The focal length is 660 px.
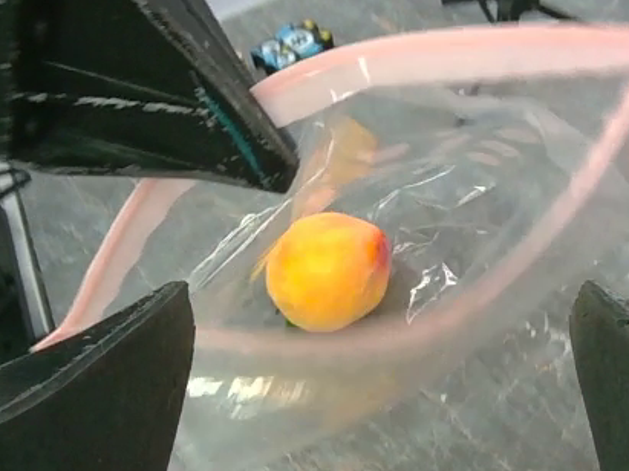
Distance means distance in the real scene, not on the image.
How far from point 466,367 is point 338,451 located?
0.316ft

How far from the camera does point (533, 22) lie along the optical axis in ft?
1.867

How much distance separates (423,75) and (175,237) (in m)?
0.372

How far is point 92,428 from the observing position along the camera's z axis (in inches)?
4.04

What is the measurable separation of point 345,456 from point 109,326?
31.6 cm

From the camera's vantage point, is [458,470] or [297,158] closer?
[297,158]

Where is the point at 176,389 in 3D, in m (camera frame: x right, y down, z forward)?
(-0.028, 0.031, 0.140)

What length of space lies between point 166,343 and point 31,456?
0.157 feet

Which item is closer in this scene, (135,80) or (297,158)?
(135,80)

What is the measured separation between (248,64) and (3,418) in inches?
23.33

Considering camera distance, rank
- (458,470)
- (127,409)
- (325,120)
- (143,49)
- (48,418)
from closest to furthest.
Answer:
(48,418), (127,409), (143,49), (325,120), (458,470)

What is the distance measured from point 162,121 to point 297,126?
0.040 meters

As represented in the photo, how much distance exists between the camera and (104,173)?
0.194 m

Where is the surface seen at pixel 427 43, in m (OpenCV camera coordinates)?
(0.032, -0.054, 0.182)

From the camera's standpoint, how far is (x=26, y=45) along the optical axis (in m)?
0.166

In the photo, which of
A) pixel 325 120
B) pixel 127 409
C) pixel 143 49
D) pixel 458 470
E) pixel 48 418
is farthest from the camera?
pixel 458 470

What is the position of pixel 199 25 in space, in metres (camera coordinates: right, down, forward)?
(-0.030, -0.056, 0.180)

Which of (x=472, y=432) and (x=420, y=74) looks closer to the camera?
(x=420, y=74)

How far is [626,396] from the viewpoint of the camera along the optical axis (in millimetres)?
109

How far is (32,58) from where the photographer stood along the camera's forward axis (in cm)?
17.2

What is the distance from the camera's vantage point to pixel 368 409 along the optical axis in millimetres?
421

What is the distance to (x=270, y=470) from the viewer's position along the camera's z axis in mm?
411

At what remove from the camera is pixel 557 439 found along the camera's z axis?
38.6cm
